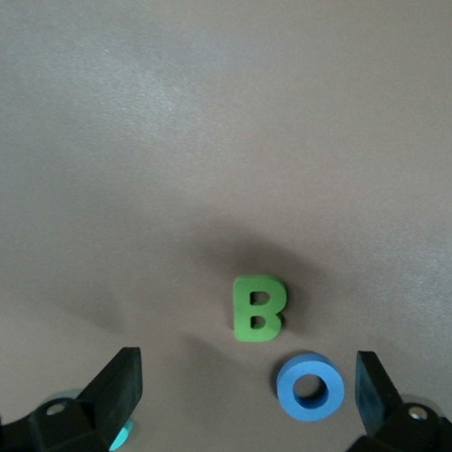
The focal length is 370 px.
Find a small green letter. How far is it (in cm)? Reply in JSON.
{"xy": [257, 322], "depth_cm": 17.9}
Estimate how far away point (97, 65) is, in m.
0.163
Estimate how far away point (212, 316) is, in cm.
18.1
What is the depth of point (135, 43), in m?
0.162
